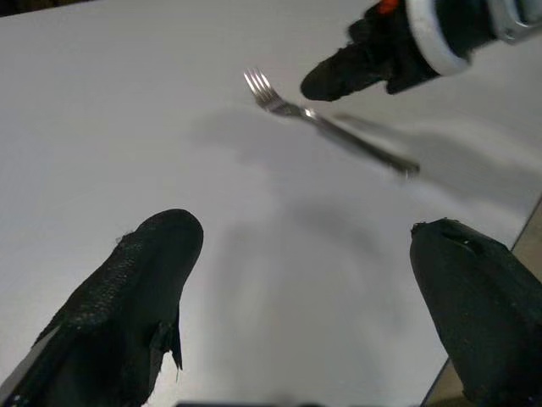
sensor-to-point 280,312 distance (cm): 20
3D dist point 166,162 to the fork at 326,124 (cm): 14
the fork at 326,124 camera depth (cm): 31
